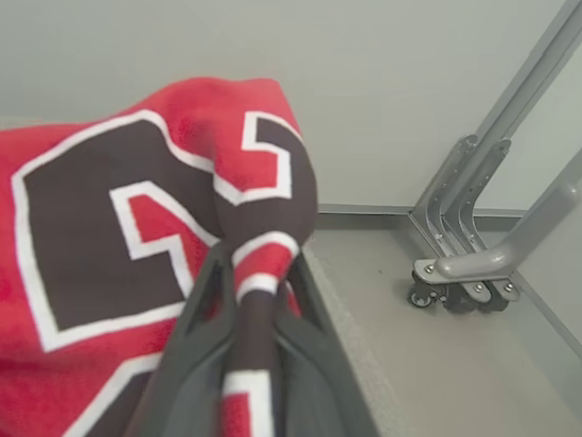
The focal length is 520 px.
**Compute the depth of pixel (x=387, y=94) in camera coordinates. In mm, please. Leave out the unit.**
716

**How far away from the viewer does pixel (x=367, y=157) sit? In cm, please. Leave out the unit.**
79

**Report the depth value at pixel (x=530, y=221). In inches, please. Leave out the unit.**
33

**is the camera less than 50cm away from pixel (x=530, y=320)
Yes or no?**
No

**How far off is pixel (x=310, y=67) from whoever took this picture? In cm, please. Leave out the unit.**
64

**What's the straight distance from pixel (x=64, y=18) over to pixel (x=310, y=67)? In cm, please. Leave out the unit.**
29

